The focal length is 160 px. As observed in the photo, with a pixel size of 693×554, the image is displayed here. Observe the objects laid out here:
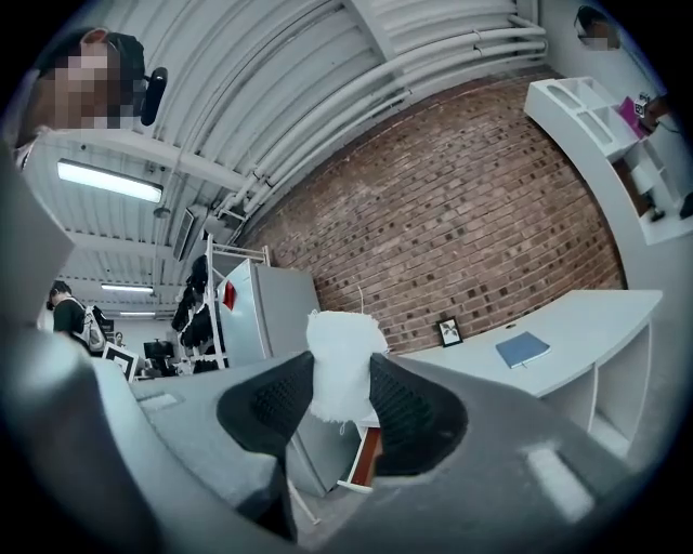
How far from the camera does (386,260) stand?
1.078 m

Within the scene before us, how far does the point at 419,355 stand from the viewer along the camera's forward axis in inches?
33.15

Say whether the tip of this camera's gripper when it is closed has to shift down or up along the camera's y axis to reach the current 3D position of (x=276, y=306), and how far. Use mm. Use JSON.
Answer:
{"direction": "down", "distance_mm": 126}

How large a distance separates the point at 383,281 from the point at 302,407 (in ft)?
3.413

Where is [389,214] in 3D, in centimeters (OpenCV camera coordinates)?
(33.1, -43.1, 108.5)

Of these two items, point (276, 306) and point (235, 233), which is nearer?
point (276, 306)

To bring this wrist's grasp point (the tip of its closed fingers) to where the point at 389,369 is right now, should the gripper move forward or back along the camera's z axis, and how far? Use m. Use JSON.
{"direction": "back", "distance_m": 0.034}

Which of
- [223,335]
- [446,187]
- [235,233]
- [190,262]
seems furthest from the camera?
[190,262]

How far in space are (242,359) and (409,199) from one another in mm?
1491

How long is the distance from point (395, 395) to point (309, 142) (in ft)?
5.565

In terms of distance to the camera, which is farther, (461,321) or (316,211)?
(316,211)

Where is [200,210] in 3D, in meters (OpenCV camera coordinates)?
(-1.864, -0.873, 1.691)

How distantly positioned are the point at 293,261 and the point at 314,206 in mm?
563

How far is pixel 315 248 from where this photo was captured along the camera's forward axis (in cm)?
141.4

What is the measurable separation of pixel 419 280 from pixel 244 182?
209.1 cm

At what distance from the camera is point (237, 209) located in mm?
1763

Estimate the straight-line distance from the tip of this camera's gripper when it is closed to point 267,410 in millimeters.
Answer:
59

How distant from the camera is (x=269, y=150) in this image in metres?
1.474

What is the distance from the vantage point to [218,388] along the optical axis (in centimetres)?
4.1

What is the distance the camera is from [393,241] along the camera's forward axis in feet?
3.474

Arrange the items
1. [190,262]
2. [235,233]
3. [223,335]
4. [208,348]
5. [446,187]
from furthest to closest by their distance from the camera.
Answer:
[190,262] → [235,233] → [208,348] → [223,335] → [446,187]

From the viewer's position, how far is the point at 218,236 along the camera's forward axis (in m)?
2.001

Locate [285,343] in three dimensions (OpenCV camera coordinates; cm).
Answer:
(-32.1, 38.2, 86.7)

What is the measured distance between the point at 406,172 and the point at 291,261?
1254 millimetres

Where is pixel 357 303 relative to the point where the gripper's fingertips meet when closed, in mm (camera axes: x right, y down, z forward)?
(121, 143, 1056)

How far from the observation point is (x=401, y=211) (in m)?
1.040

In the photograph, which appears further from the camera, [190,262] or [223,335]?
[190,262]
